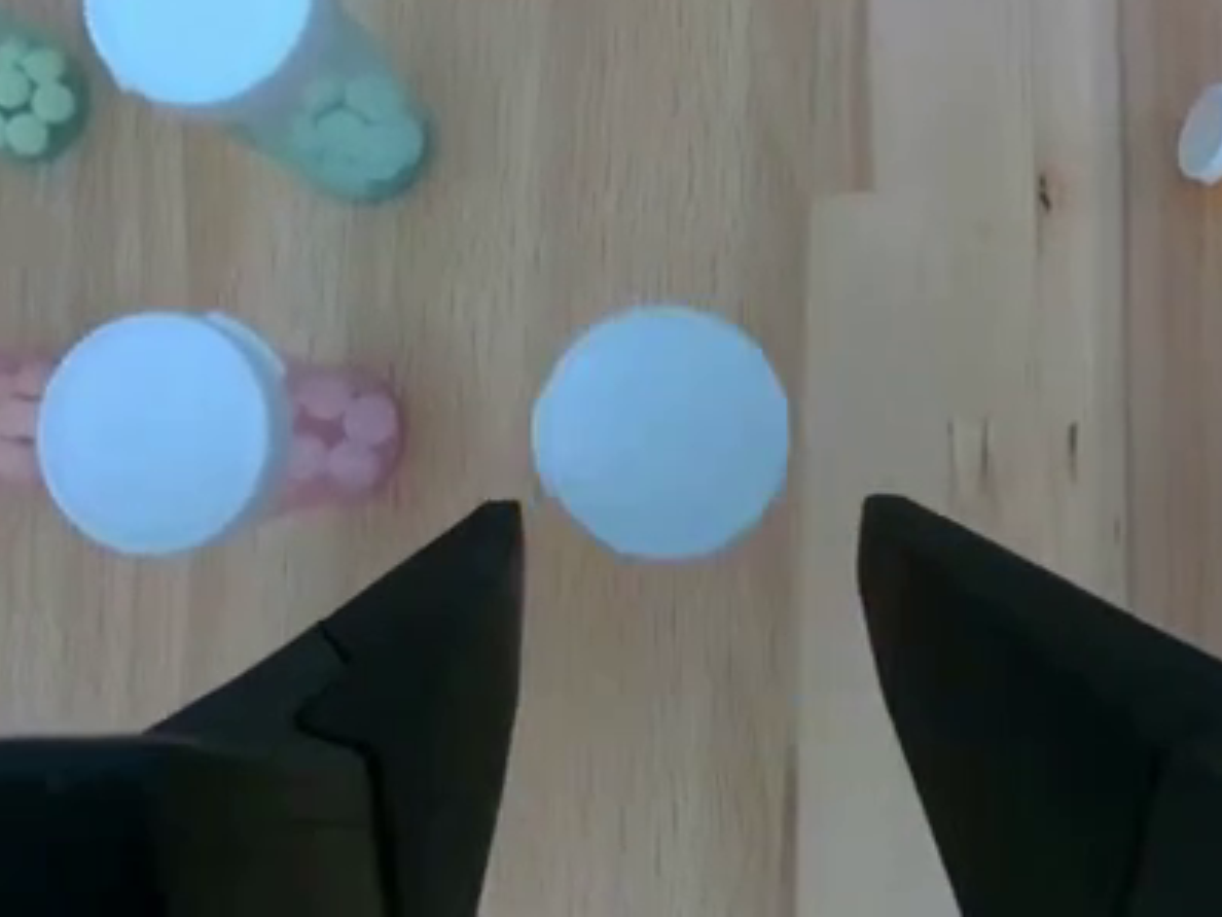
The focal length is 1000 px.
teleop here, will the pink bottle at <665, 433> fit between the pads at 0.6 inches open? no
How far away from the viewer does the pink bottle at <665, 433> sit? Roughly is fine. 10 centimetres
